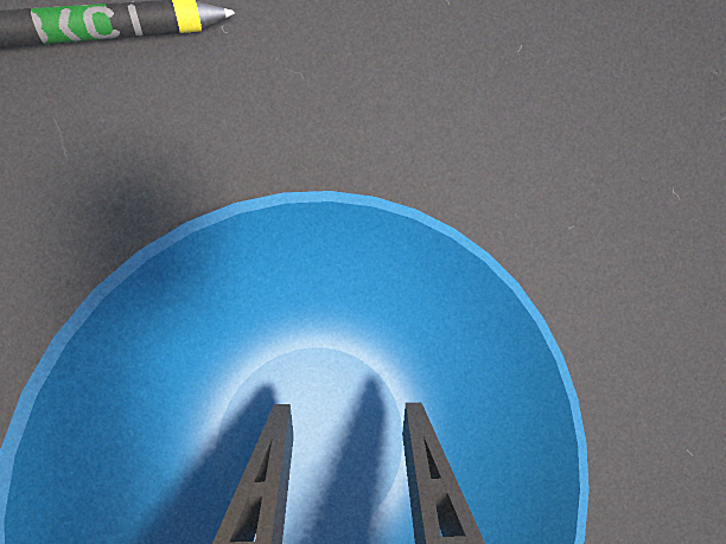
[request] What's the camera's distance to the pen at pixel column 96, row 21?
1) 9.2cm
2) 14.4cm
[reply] 2)
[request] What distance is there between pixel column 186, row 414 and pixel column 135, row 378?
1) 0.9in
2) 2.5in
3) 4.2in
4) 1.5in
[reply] 1)
